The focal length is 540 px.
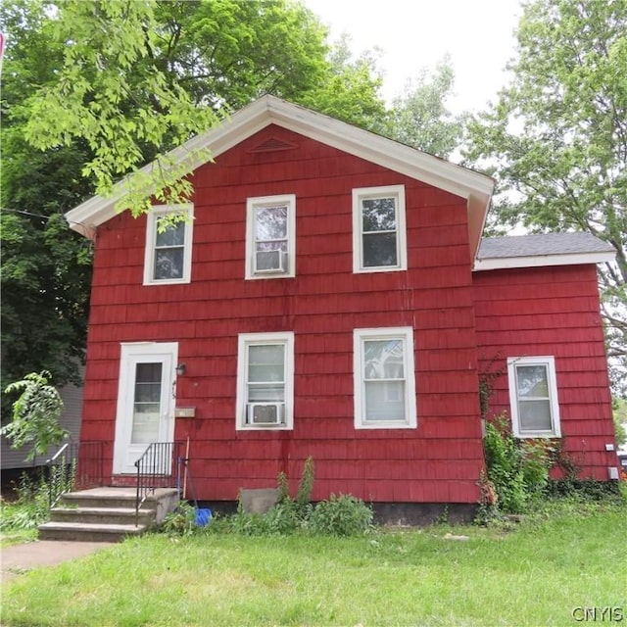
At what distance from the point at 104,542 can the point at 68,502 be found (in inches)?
47.5

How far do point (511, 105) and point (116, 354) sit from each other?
18588 mm

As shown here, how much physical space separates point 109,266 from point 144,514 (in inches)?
172

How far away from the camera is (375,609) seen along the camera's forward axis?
4086 millimetres

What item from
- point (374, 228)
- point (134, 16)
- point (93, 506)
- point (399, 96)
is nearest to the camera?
point (134, 16)

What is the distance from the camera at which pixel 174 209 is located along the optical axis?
925 cm

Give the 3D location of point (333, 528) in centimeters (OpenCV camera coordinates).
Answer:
(26, 280, 707)

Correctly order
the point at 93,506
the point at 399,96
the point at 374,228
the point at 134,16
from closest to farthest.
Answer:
1. the point at 134,16
2. the point at 93,506
3. the point at 374,228
4. the point at 399,96

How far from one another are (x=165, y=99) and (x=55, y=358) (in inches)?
305

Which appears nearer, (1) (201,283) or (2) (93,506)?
(2) (93,506)

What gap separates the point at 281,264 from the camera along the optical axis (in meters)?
8.76

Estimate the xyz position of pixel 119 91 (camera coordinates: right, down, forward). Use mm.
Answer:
(-2290, -2612, 6379)

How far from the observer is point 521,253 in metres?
10.8

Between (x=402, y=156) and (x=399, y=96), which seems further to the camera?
(x=399, y=96)

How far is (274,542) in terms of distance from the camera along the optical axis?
6461 mm

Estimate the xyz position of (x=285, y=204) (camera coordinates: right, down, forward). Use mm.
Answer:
(-470, -1840, 9125)

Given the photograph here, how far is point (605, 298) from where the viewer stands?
18797mm

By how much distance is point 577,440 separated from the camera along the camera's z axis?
9984 mm

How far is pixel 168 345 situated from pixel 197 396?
100 cm

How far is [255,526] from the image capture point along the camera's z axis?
23.6 ft

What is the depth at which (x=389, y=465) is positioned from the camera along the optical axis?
7.90m

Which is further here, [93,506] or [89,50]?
[93,506]

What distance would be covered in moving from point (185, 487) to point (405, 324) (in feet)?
13.7
